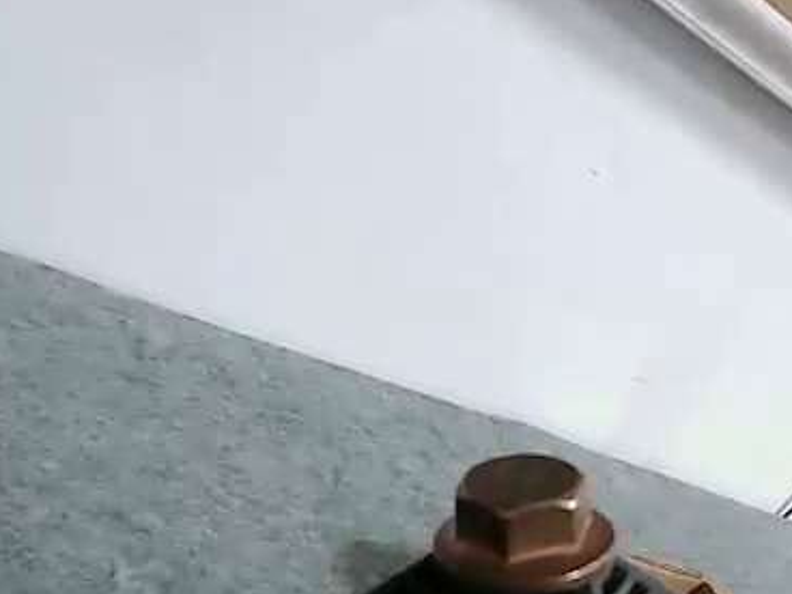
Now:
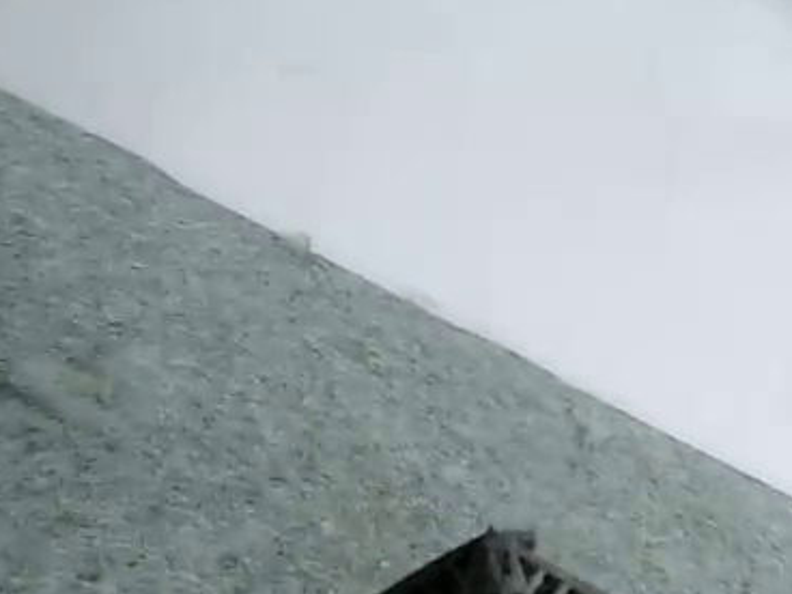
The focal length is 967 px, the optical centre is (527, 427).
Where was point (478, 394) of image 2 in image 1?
[2, 316]
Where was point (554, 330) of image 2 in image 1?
[90, 236]
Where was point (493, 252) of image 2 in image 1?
out of view
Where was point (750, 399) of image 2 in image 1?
[324, 288]
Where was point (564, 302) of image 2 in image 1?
[95, 203]
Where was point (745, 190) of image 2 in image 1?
[272, 66]
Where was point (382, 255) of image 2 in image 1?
out of view
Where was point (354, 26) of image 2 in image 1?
out of view
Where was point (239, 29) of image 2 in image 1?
out of view
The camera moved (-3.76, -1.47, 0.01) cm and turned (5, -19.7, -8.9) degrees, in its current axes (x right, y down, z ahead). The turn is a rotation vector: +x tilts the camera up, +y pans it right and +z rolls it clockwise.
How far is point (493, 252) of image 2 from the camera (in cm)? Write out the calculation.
Match in image 1: out of view, so can't triangulate
Estimated depth ≈ 46.0 cm
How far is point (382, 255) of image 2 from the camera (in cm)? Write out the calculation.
Match in image 1: out of view, so can't triangulate
Estimated depth ≈ 46.0 cm
